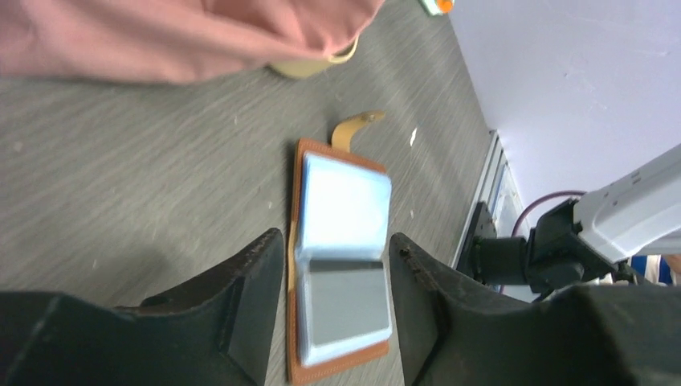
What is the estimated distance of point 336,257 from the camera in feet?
0.800

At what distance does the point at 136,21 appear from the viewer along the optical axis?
130 mm

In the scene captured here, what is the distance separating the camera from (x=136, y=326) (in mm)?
45

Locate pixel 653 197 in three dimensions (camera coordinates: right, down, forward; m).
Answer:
(0.279, 0.002, 0.306)

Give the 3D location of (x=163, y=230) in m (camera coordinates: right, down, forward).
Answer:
(-0.086, 0.017, 0.167)

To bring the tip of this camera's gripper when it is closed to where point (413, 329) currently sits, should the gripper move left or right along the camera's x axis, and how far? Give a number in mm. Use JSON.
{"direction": "right", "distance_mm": 22}

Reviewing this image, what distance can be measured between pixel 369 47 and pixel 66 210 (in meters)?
0.291

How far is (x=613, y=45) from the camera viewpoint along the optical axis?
1.660 ft

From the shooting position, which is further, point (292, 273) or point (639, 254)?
point (639, 254)

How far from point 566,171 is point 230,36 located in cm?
69.6

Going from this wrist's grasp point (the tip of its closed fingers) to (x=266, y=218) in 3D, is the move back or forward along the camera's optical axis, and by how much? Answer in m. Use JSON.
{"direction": "forward", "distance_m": 0.067}

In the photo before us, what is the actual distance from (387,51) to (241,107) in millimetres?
219

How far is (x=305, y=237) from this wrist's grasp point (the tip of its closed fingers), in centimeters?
7.8

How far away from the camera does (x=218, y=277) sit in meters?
0.090

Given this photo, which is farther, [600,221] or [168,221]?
[600,221]

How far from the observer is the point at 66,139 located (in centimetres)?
14.2

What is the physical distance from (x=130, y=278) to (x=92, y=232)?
2.5 centimetres

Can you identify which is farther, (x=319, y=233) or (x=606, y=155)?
(x=606, y=155)

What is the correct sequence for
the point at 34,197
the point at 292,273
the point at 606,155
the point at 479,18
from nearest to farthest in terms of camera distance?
the point at 34,197 → the point at 292,273 → the point at 479,18 → the point at 606,155

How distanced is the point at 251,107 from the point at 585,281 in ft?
1.238

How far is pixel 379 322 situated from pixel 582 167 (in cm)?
57.5

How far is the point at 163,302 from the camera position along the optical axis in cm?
7.0

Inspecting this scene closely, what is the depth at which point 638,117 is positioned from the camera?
21.56 inches

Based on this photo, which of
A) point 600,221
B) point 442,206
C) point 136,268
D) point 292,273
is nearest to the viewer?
point 136,268

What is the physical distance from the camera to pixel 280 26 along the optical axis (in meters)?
0.153

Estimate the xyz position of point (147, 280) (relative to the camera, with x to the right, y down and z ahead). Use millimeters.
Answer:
(-89, 39, 158)

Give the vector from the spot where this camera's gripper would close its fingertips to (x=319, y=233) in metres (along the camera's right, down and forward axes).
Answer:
(-0.012, 0.008, 0.083)
